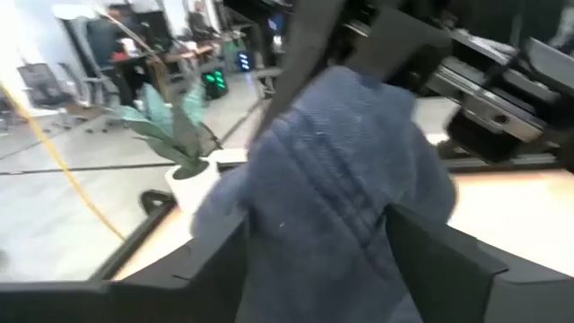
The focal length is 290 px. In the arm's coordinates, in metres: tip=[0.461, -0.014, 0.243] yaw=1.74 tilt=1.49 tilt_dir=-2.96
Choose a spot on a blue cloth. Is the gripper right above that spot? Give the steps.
Blue cloth: at (343, 158)
Where the gripper would land: (316, 215)
Offset right in the picture ≈ 0.011 m
Offset up in the picture ≈ -0.004 m
Picture right, in the arm's axes = (cos(yaw), sin(yaw)) = (cos(1.74), sin(1.74)) = (-0.168, 0.986)
Picture up, in the arm's axes = (-sin(yaw), cos(yaw)) = (-0.986, -0.168)
Move = offset right * picture right + offset up * picture up = 0.011 * (-0.168, 0.986) + (-0.004) * (-0.986, -0.168) = (0.002, 0.012) m
New position = tip + move = (0.461, -0.014) + (0.002, 0.012) = (0.463, -0.002) m
Length of the move = sqrt(0.002^2 + 0.012^2) = 0.012 m
Lined up (within 0.02 m)? 0.012 < 0.02, so yes
